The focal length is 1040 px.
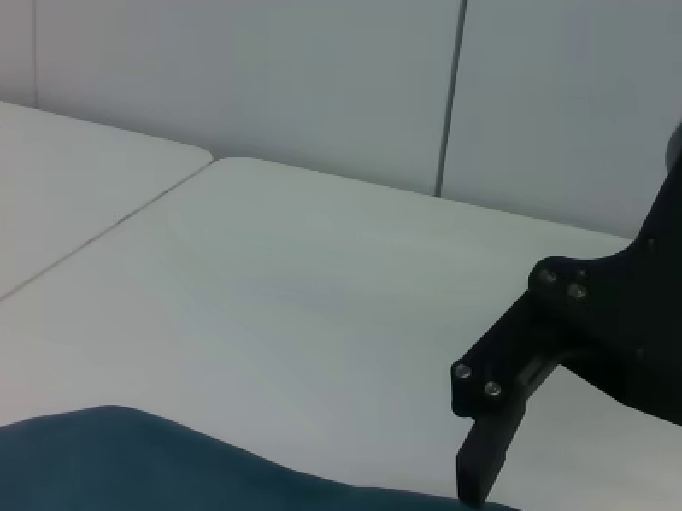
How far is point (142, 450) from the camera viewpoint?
1.637 feet

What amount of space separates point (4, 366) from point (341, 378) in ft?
0.59

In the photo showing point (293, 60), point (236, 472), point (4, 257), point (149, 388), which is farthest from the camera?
point (293, 60)

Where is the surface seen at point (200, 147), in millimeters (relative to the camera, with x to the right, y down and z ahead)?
(-126, -97, 933)

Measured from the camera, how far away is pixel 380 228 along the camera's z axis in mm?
793

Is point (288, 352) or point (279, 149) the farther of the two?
point (279, 149)

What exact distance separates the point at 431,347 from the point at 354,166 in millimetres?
302

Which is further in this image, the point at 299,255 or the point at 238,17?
the point at 238,17

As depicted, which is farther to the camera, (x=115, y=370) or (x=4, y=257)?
(x=4, y=257)

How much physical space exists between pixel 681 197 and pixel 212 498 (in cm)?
24.2

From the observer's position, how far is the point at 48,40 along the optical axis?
0.94 m

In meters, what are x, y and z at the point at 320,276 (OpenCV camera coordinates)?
(-0.014, 0.014, 0.705)

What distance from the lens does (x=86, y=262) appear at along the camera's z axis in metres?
0.69

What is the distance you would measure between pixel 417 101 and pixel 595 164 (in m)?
0.15

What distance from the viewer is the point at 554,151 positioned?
2.761 feet

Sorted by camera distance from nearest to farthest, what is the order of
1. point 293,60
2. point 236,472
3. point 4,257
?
point 236,472
point 4,257
point 293,60

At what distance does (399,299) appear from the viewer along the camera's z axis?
0.69 metres

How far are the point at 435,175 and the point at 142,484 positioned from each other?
469mm

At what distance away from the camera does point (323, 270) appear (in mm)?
711

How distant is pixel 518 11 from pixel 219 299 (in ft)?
1.12

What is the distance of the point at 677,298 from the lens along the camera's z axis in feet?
1.12

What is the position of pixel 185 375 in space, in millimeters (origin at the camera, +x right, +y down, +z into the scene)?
(-85, 65, 571)

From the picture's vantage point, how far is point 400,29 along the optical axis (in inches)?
33.07
